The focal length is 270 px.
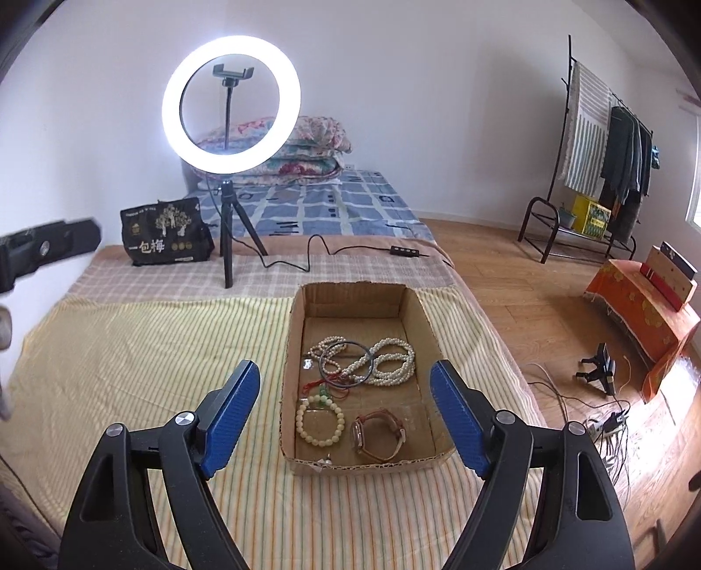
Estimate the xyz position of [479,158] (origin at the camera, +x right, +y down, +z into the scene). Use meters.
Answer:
(0.931, -0.923, 1.542)

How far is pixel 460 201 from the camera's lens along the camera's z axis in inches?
68.78

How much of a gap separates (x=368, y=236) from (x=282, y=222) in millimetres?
285

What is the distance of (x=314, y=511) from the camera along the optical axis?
0.652 feet

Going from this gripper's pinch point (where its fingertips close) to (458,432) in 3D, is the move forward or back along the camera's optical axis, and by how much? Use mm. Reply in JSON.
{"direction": "back", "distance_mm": 50}

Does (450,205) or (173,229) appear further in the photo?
(450,205)

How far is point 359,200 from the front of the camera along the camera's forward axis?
1.030 metres

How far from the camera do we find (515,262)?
139.4 cm

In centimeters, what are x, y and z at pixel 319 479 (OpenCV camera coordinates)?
(-2.7, 19.3, 22.9)

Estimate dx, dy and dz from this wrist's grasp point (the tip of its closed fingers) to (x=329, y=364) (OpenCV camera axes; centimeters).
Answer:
(-2.2, 6.0, 22.1)

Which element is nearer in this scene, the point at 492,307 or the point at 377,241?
the point at 377,241

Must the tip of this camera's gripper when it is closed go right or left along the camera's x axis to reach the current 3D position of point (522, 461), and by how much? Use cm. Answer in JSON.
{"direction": "right", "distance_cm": 4.7}

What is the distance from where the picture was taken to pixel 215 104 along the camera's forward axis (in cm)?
119.1

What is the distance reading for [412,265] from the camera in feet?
1.920

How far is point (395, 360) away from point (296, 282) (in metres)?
0.249

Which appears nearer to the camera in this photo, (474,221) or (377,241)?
(377,241)

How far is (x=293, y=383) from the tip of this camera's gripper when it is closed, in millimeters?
191

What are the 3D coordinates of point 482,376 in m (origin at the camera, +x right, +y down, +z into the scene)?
(0.199, 0.123, 0.342)

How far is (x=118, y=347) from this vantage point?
0.327 m

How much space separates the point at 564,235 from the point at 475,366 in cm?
223.6

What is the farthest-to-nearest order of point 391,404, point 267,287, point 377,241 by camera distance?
1. point 377,241
2. point 267,287
3. point 391,404

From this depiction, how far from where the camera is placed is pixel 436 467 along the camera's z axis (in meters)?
0.237

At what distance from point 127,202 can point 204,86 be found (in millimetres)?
870

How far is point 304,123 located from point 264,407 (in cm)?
112.5

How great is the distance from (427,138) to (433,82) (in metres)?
0.401

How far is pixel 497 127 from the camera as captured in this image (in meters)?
1.391

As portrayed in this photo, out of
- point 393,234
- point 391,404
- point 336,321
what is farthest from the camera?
point 393,234
